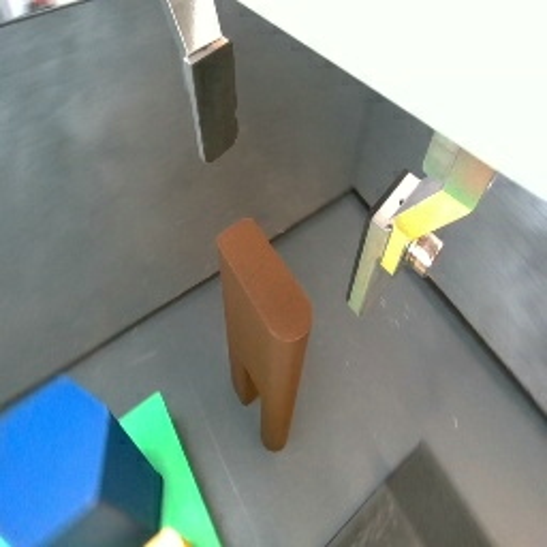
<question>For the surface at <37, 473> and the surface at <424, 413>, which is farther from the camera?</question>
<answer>the surface at <424, 413></answer>
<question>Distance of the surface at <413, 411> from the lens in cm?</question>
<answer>around 29.6 centimeters</answer>
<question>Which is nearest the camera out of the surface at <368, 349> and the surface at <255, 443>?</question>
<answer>the surface at <255, 443></answer>
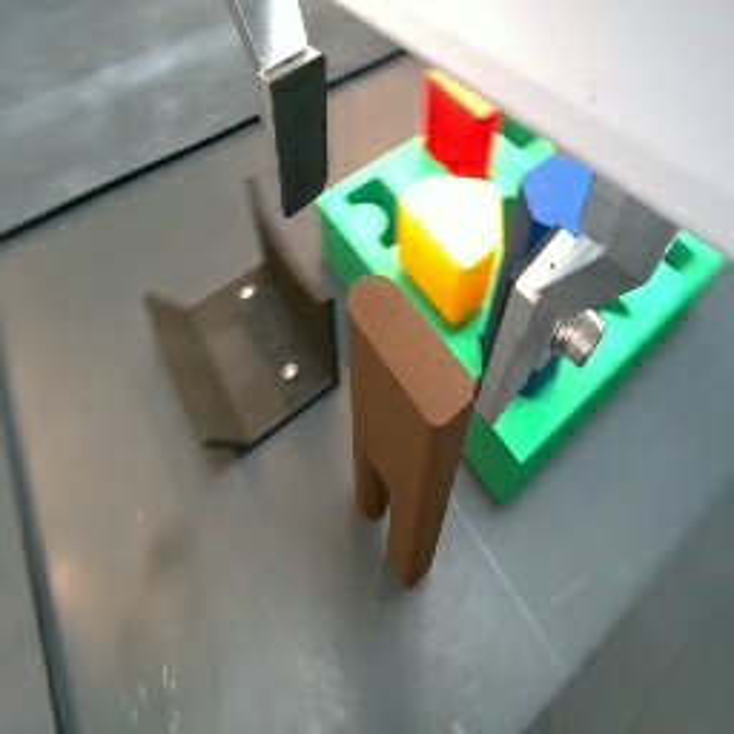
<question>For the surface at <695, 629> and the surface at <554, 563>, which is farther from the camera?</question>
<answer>the surface at <554, 563></answer>
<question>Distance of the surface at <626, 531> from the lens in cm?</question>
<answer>around 29.8 centimeters</answer>
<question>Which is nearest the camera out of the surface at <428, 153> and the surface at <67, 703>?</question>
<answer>the surface at <67, 703></answer>
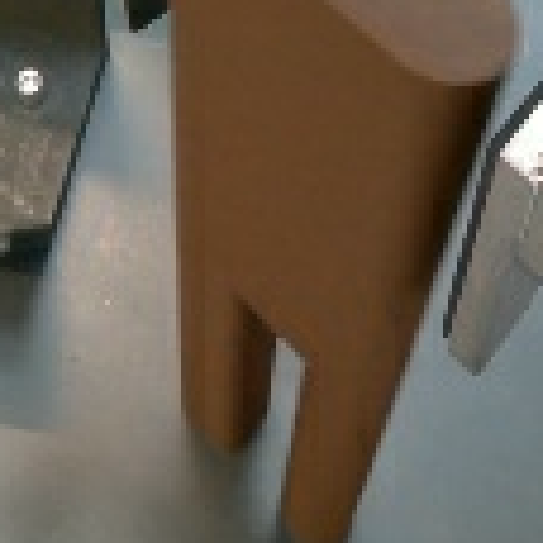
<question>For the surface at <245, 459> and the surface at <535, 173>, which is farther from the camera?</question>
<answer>the surface at <245, 459></answer>
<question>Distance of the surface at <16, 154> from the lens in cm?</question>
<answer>around 28.0 centimeters</answer>
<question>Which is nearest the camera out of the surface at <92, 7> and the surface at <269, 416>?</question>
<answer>the surface at <269, 416></answer>
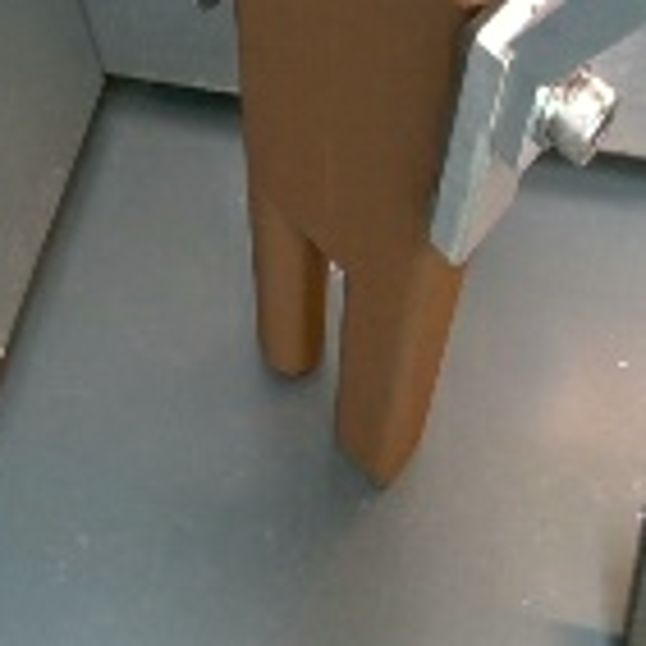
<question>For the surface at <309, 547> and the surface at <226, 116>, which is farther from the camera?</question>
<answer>the surface at <226, 116></answer>
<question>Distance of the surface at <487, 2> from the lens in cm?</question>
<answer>around 11.1 centimeters</answer>
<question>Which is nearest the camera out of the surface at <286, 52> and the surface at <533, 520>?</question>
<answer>the surface at <286, 52></answer>
